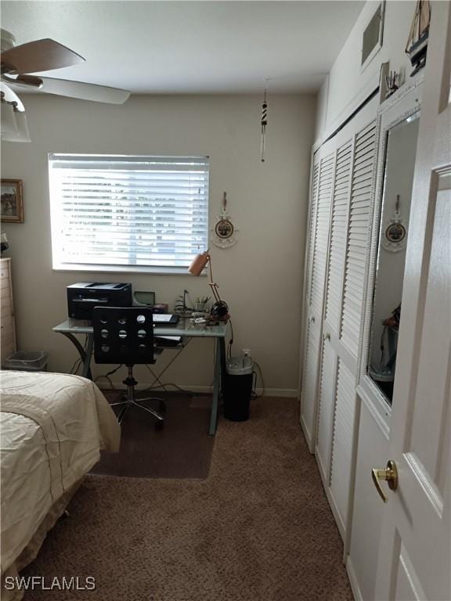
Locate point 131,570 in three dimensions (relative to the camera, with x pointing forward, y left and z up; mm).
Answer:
(1746, 421, -1206)

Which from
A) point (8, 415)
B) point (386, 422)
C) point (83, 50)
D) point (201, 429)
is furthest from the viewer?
point (201, 429)

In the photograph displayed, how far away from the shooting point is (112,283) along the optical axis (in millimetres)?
3434

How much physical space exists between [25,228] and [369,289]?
311 centimetres

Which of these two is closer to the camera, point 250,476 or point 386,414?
point 386,414

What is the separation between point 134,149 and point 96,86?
141cm

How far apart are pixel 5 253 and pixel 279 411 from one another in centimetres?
279

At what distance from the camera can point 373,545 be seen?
1449 mm

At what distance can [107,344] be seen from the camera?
283 cm

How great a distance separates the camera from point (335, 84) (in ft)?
7.97

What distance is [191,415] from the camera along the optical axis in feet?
10.5

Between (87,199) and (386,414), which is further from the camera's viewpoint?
(87,199)

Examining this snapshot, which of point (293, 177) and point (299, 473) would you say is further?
point (293, 177)

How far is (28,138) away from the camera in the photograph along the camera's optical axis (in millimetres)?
2031

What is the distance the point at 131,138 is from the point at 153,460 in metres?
2.56

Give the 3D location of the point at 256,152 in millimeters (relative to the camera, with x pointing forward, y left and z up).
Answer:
(3258, -257, 1228)

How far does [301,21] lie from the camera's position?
1952 millimetres

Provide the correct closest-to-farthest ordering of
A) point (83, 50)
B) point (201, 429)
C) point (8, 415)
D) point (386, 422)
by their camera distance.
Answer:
point (386, 422), point (8, 415), point (83, 50), point (201, 429)

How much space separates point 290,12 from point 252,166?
4.71 feet

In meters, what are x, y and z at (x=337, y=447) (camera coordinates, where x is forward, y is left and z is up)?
(2.04, -0.58, -0.76)

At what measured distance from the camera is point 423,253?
0.79 m

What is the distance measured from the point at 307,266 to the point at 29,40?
2.36 meters

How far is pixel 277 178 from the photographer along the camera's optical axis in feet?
10.8
